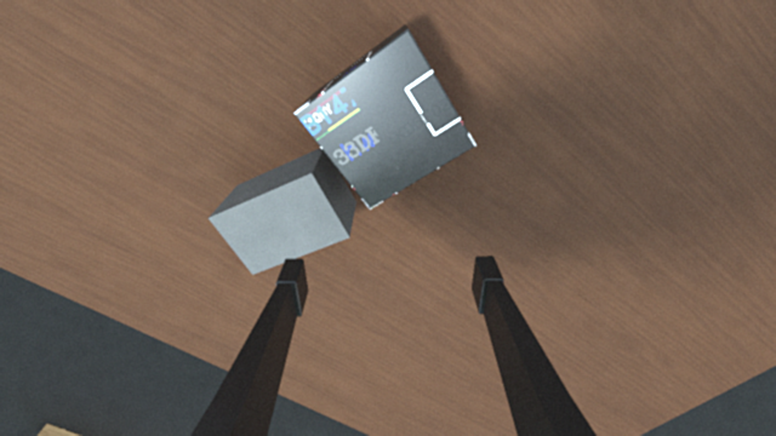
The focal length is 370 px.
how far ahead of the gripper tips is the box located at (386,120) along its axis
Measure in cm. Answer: 6.6 centimeters
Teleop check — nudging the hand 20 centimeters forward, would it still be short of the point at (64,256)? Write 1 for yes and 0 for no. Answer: 0
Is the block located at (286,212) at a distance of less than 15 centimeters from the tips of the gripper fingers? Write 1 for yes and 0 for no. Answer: 1
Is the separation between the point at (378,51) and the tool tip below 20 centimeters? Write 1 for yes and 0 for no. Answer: 1
